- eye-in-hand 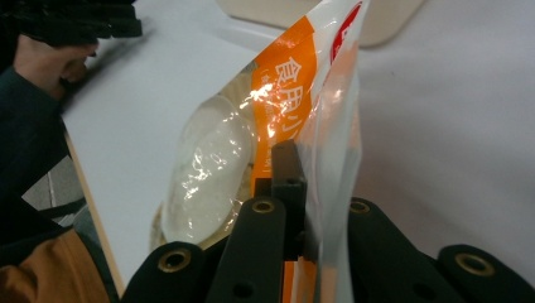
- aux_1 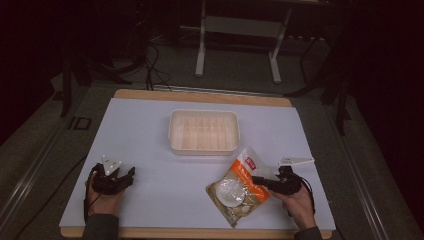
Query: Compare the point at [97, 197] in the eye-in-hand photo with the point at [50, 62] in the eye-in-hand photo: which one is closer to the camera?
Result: The point at [97, 197] in the eye-in-hand photo
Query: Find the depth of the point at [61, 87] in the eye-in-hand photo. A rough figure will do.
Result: 39 cm
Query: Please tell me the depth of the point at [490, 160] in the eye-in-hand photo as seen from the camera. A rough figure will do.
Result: 13 cm
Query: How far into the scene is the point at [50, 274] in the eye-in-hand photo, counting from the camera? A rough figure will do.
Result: 29 cm
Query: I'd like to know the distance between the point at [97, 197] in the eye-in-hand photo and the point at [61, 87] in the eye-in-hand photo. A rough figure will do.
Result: 23 cm
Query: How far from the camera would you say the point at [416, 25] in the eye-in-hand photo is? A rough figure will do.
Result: 20 cm
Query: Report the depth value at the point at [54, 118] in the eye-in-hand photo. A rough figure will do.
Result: 38 cm
